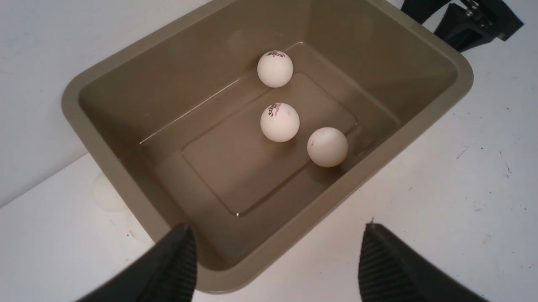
(1) What's the grasp width for the ball seen at [275, 65]? A rough figure will do. Answer in a sentence.
Solution: The real width of the ball seen at [275, 65] is roughly 4 cm.
(2) How far does the camera sit from the ball seen at [275, 65]? A rough figure will do. Answer in a sentence.
Solution: The range from the camera to the ball seen at [275, 65] is 40 cm.
